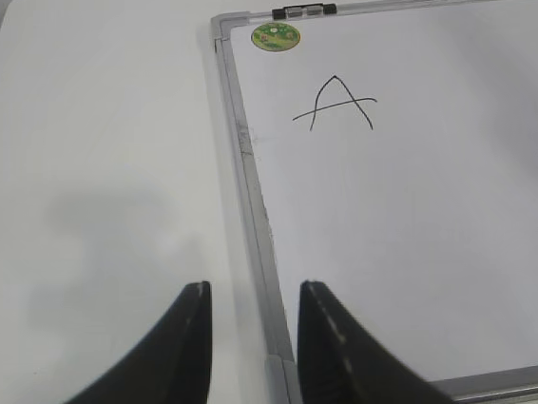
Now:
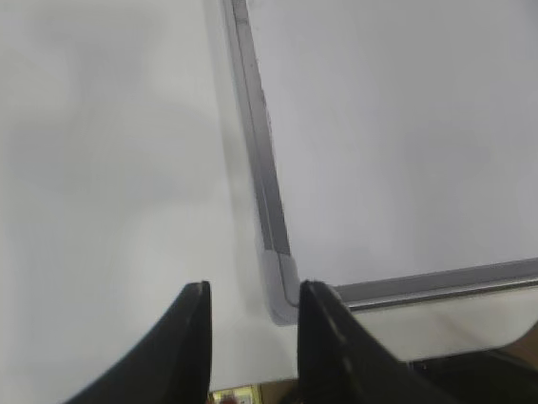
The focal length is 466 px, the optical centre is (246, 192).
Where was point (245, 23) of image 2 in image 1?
[250, 155]
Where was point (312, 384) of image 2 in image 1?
on the gripper
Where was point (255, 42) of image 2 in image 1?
[258, 170]
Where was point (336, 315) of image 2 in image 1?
on the gripper
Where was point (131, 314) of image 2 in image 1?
hidden
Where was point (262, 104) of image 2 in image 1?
[265, 219]
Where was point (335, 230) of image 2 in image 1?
hidden
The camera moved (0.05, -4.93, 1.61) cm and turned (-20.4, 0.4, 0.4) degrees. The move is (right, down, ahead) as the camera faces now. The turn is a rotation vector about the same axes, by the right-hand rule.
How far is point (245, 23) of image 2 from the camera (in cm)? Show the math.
In image 1: (250, 155)
Lens distortion: small
With the camera's turn undone = (250, 155) rotated by (20.4, -0.4, -0.4) degrees = (246, -25)
Shift in y = -25 − 23 = -48 px
Pixels from centre = -25 − 192 = -217 px
Depth = (focal length × move down − pixels from centre × move ahead) ÷ shift = (466 × (-4.93) − (-217) × 1.61) ÷ (-48) = (-2297.38 − (-349.37)) ÷ (-48) = -1948.01 ÷ (-48) = 40.6 cm
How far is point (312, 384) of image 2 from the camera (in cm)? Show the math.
In image 1: it moves with the camera, so can't triangulate
Estimated depth ≈ 10.0 cm
